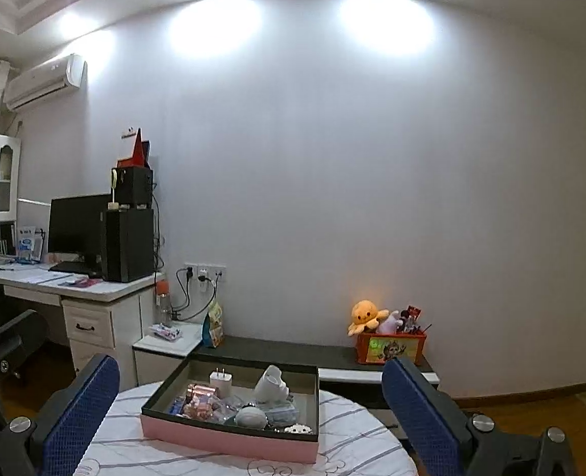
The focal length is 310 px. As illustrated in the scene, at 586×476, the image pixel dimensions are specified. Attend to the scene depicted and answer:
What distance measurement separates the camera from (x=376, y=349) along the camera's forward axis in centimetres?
137.9

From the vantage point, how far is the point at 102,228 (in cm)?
132.3

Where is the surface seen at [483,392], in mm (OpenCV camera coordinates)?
(1254, 918, 1556)

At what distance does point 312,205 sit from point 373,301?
58.2cm

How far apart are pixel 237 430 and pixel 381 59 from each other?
6.002ft

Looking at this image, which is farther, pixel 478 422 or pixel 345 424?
pixel 345 424

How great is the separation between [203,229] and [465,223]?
1.419 metres

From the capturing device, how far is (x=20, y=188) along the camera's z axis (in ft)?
5.773

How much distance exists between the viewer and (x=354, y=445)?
41.9cm

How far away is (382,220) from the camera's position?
61.57 inches

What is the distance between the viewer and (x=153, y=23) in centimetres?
162.4

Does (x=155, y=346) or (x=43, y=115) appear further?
(x=43, y=115)

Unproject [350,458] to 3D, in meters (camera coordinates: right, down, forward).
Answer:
(0.099, 0.327, 0.385)

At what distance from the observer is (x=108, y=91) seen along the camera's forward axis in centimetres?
166.0

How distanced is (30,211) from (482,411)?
3.435m

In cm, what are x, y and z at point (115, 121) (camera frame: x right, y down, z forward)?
(-108.4, -76.9, 165.9)

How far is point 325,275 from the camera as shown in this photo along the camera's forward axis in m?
1.596

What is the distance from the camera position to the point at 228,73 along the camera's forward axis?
1598 mm

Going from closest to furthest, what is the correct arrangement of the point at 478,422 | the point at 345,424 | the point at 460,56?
the point at 478,422, the point at 345,424, the point at 460,56

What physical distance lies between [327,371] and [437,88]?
161.2 cm

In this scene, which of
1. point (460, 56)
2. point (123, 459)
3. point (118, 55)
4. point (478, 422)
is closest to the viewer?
point (478, 422)

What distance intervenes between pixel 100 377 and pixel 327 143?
1.598 m

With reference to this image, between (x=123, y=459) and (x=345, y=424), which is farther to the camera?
(x=345, y=424)
